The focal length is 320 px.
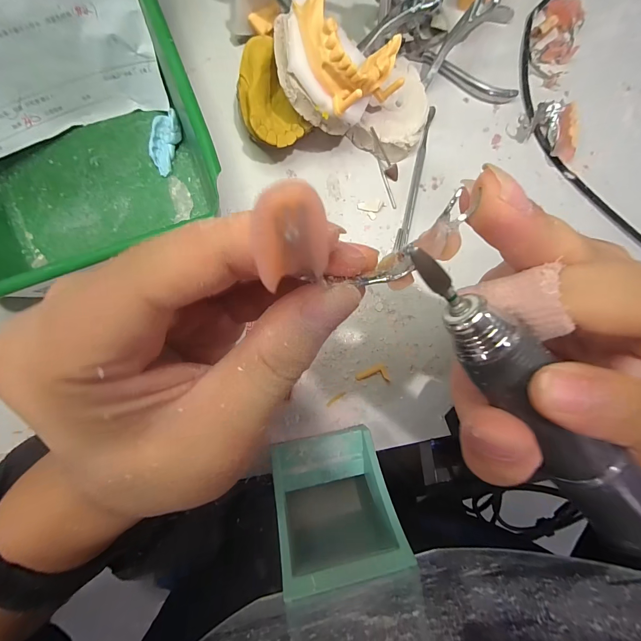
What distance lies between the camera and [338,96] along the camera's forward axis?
207mm

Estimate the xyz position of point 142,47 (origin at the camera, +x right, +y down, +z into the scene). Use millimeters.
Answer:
(-118, -182, 213)

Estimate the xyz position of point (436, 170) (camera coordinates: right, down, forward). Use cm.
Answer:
(9.9, -12.8, 27.3)

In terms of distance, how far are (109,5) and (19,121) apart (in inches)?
3.78

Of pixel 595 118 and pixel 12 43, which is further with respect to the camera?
pixel 595 118

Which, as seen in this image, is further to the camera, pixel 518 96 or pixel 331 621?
pixel 518 96

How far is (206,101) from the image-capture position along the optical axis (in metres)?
0.25

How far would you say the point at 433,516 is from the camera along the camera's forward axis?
344 mm

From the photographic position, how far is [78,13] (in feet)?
0.64

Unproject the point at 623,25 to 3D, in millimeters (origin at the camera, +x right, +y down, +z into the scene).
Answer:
(290, -282, 306)

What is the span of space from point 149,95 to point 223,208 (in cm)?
9.5

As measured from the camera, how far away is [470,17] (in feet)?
0.75

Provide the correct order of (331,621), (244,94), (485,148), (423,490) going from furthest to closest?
1. (423,490)
2. (485,148)
3. (244,94)
4. (331,621)

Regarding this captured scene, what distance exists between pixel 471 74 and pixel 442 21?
0.156ft

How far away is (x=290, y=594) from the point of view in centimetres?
17.2

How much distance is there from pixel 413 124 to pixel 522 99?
116 millimetres

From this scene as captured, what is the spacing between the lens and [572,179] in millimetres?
289

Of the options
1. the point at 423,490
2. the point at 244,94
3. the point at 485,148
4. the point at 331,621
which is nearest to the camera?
the point at 331,621

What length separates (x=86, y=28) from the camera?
20.1cm

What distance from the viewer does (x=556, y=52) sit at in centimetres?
28.5

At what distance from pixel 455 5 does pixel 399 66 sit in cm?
6.3

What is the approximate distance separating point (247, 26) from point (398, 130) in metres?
0.14

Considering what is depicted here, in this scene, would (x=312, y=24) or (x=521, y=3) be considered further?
(x=521, y=3)
